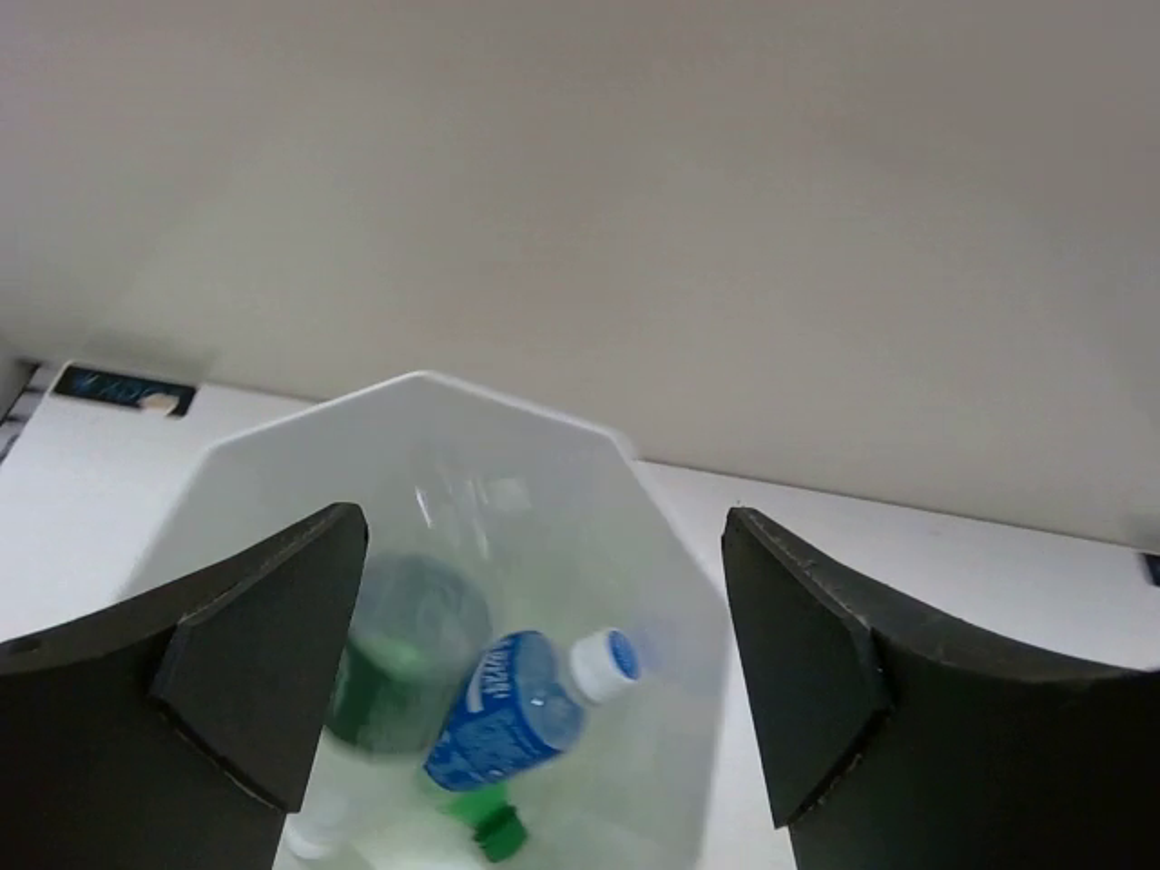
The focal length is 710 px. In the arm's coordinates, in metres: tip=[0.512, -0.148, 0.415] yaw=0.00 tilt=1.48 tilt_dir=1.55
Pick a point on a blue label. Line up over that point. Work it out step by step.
Blue label: pixel (512, 704)
Going straight down, the gripper lands at: (463, 751)
Offset right in the picture ≈ 0.019 m
Offset up in the picture ≈ 0.017 m
Picture right, in the arm's axes = (cos(yaw), sin(yaw)) = (cos(0.00), sin(0.00)) = (1.000, 0.000)
Picture up, in the arm's axes = (-sin(yaw), cos(yaw)) = (0.000, 1.000)
Move = offset right × picture right + offset up × picture up = 0.019 × (1.000, 0.000) + 0.017 × (0.000, 1.000) = (0.019, 0.017) m
Goal = tip + move = (0.512, -0.148) + (0.019, 0.017) = (0.531, -0.131) m
Distance to move = √(0.019² + 0.017²) = 0.025 m
Lined up already (within 0.02 m)? 0.025 ≥ 0.02, so no
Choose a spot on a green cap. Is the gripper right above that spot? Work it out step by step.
Green cap: pixel (493, 836)
Going straight down, the gripper lands at: (463, 751)
Offset right in the picture ≈ 0.028 m
Offset up in the picture ≈ -0.026 m
Picture right, in the arm's axes = (cos(yaw), sin(yaw)) = (cos(0.00), sin(0.00)) = (1.000, 0.000)
Picture up, in the arm's axes = (-sin(yaw), cos(yaw)) = (0.000, 1.000)
Move = offset right × picture right + offset up × picture up = 0.028 × (1.000, 0.000) + (-0.026) × (0.000, 1.000) = (0.028, -0.026) m
Goal = tip + move = (0.512, -0.148) + (0.028, -0.026) = (0.540, -0.174) m
Distance to move = √(0.028² + (-0.026)²) = 0.038 m
Lined up (within 0.02 m)? 0.038 ≥ 0.02, so no
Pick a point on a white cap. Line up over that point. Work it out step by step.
White cap: pixel (305, 840)
Going straight down, the gripper lands at: (463, 751)
Offset right in the picture ≈ -0.087 m
Offset up in the picture ≈ -0.028 m
Picture right, in the arm's axes = (cos(yaw), sin(yaw)) = (cos(0.00), sin(0.00)) = (1.000, 0.000)
Picture up, in the arm's axes = (-sin(yaw), cos(yaw)) = (0.000, 1.000)
Move = offset right × picture right + offset up × picture up = -0.087 × (1.000, 0.000) + (-0.028) × (0.000, 1.000) = (-0.087, -0.028) m
Goal = tip + move = (0.512, -0.148) + (-0.087, -0.028) = (0.425, -0.176) m
Distance to move = √((-0.087)² + (-0.028)²) = 0.091 m
Lined up already (within 0.02 m)? 0.091 ≥ 0.02, so no
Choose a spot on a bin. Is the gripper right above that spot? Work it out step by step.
Bin: pixel (426, 385)
Going straight down, the gripper lands at: (463, 751)
Offset right in the picture ≈ -0.034 m
Offset up in the picture ≈ 0.116 m
Picture right, in the arm's axes = (cos(yaw), sin(yaw)) = (cos(0.00), sin(0.00)) = (1.000, 0.000)
Picture up, in the arm's axes = (-sin(yaw), cos(yaw)) = (0.000, 1.000)
Move = offset right × picture right + offset up × picture up = -0.034 × (1.000, 0.000) + 0.116 × (0.000, 1.000) = (-0.034, 0.116) m
Goal = tip + move = (0.512, -0.148) + (-0.034, 0.116) = (0.478, -0.032) m
Distance to move = √((-0.034)² + 0.116²) = 0.121 m
Lined up (within 0.02 m)? 0.121 ≥ 0.02, so no
